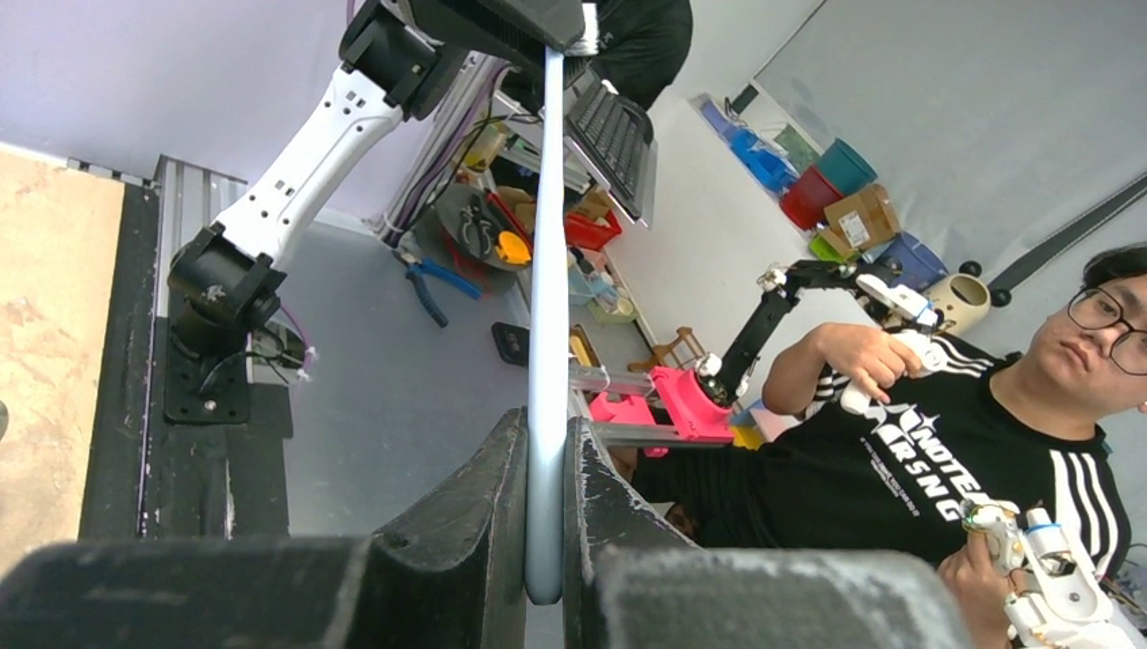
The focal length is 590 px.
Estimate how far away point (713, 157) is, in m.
2.894
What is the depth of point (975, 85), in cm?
232.2
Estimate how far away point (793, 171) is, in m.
2.743
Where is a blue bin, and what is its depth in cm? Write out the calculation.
Pixel: (846, 169)
Edges: (827, 151), (863, 187)
Apparent size = sqrt((863 - 827)^2 + (187 - 151)^2) = 51 px
True size ≈ 22.6 cm
Distance = focal length * true size / apparent size = 590 * 22.6 / 51 = 261.5 cm
